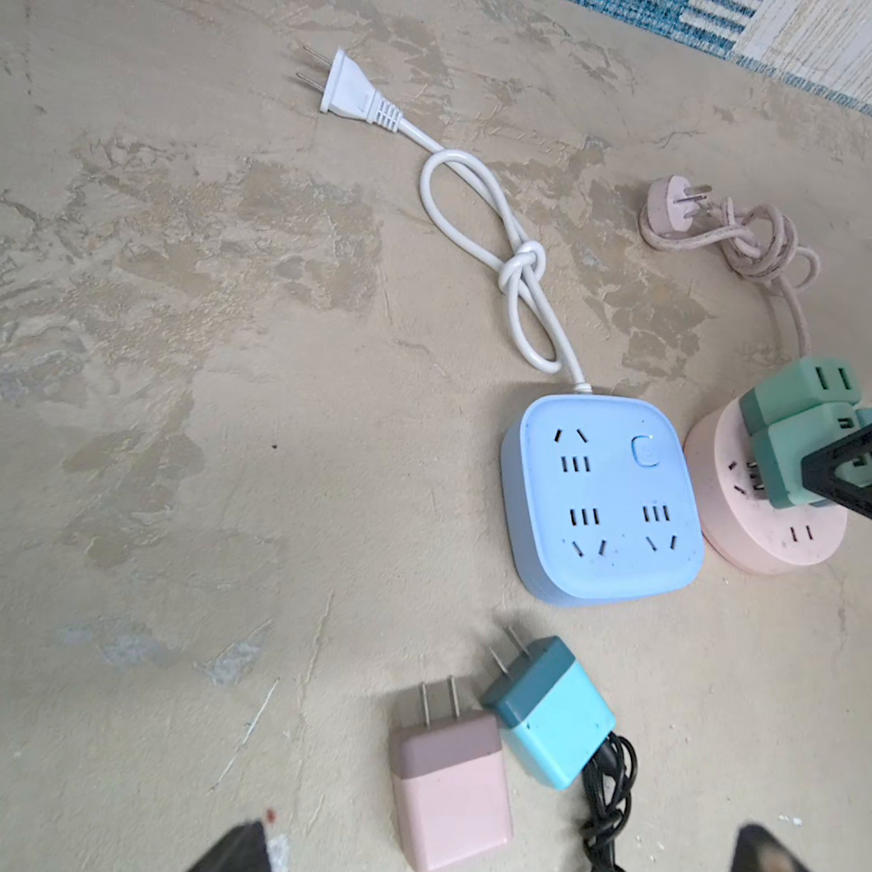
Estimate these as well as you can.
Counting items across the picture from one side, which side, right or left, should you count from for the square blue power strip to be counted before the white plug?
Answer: right
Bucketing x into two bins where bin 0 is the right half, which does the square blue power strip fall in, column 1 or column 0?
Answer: column 0
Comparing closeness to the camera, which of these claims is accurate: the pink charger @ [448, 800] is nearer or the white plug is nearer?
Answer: the pink charger is nearer
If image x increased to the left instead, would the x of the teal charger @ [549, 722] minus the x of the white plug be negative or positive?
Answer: negative
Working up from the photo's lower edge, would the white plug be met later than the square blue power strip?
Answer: yes
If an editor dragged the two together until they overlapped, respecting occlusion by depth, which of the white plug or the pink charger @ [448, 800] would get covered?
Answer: the white plug
